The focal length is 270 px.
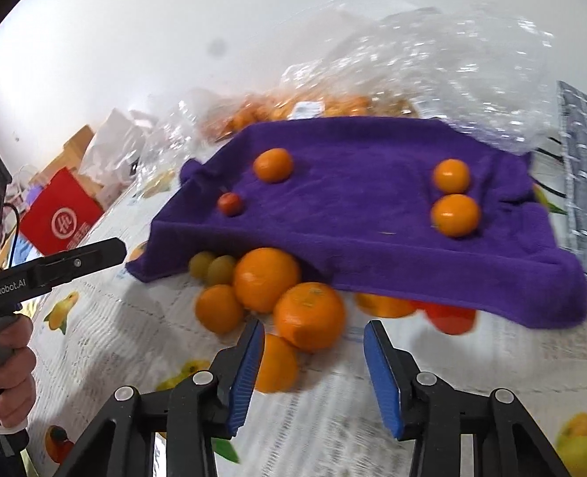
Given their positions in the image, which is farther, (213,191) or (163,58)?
(163,58)

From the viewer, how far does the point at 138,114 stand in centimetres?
63.9

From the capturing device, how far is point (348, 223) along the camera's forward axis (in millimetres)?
216

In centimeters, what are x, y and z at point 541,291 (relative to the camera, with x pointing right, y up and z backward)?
(14.2, -2.7, -10.5)

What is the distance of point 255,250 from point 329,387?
0.10 m

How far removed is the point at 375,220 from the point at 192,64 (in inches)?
21.31

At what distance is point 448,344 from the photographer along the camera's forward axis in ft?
0.43

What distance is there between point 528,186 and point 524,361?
140mm

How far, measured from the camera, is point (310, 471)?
100 millimetres

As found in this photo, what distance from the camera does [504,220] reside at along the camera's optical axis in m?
0.17

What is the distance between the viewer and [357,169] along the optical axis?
271mm

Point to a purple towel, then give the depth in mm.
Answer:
[352, 205], 231 mm

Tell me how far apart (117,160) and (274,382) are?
64.0 cm

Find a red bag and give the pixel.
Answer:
(61, 218)

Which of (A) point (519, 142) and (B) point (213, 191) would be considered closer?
(A) point (519, 142)

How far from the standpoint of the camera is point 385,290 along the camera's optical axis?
0.17m

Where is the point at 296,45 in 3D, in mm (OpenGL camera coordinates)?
(-1, 337, -387)

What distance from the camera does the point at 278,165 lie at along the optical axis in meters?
0.27

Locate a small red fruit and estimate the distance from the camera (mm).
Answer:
(230, 204), 255 mm

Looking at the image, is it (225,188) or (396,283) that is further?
(225,188)
